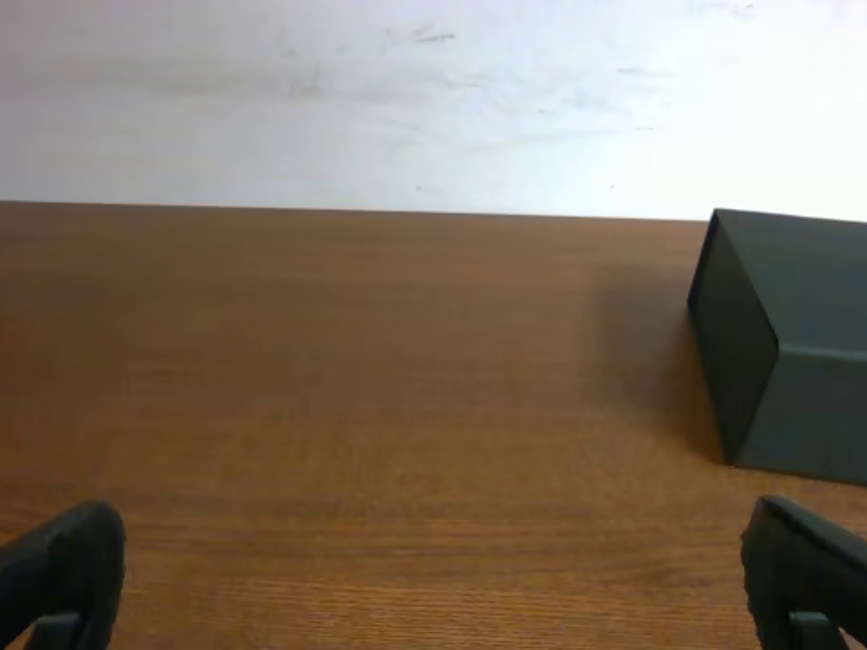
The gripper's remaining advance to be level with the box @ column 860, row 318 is one hundred ninety-eight millimetres.
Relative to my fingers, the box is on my right.
